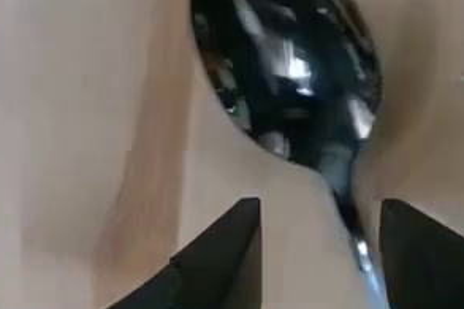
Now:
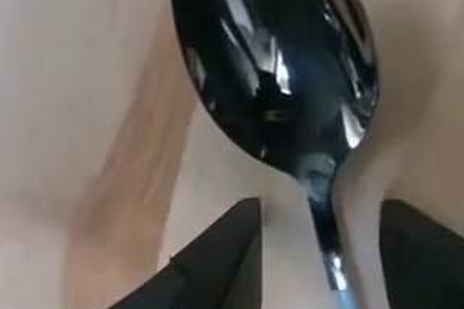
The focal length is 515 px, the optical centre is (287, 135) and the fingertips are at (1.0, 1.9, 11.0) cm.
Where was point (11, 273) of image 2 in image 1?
[49, 304]
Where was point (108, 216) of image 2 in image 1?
[126, 244]
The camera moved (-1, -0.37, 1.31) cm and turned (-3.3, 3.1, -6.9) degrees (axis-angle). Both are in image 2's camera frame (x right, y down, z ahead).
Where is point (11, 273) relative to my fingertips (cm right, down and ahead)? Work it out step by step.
Same point in image 1: (49, 304)
Lens distortion: small
Corrected for the turn = (49, 304) rotated by (3.3, -3.1, 6.9) degrees = (1, 244)
Parallax in y = 244 - 273 = -29 px
Pixels from centre = 244 - 135 = 109 px
Depth = (focal length · move down - pixels from centre · move ahead) / parallax = (515 · (-0.37) - 109 · 1.31) / (-29) = (-190.55 - 142.79) / (-29) = -333.34 / (-29) = 11.5 cm
Right of the camera = (x - centre x) · depth / focal length = (11 - 287) · 11.5 / 515 = -6.2 cm
Down from the camera = (y - centre y) · depth / focal length = (273 - 135) · 11.5 / 515 = 3.1 cm
From the fingertips = (right, down, depth) - fingertips = (-6.2, 3.1, 11.5) - (1.0, 1.9, 11.0) = (-7.2, 1.2, 0.5) cm
Between the fingers? no
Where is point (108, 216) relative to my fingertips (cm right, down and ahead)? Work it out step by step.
Same point in image 1: (126, 244)
Lens distortion: small
Corrected for the turn = (126, 244) rotated by (3.3, -3.1, 6.9) degrees = (86, 193)
Parallax in y = 193 - 216 = -23 px
Pixels from centre = 193 - 135 = 58 px
Depth = (focal length · move down - pixels from centre · move ahead) / parallax = (515 · (-0.37) - 58 · 1.31) / (-23) = (-190.55 - 75.98) / (-23) = -266.53 / (-23) = 11.6 cm
Right of the camera = (x - centre x) · depth / focal length = (108 - 287) · 11.6 / 515 = -4.0 cm
Down from the camera = (y - centre y) · depth / focal length = (216 - 135) · 11.6 / 515 = 1.8 cm
From the fingertips = (right, down, depth) - fingertips = (-4.0, 1.8, 11.6) - (1.0, 1.9, 11.0) = (-5.0, -0.1, 0.6) cm
Between the fingers? no
